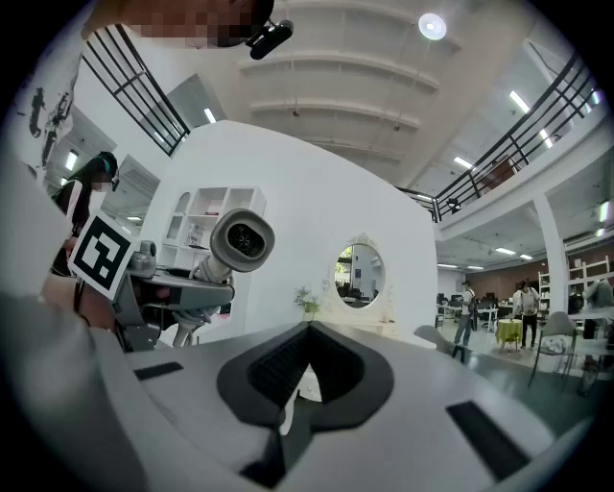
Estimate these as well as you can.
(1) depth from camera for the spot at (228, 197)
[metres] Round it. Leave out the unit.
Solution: 1.16
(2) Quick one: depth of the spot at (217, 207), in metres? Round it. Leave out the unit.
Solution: 1.30
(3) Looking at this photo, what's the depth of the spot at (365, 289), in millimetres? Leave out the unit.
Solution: 1192
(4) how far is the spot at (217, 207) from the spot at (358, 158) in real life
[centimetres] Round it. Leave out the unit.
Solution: 503
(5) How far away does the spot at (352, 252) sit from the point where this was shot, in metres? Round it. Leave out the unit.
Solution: 1.26
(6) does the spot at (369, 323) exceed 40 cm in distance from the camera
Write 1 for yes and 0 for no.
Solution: 1
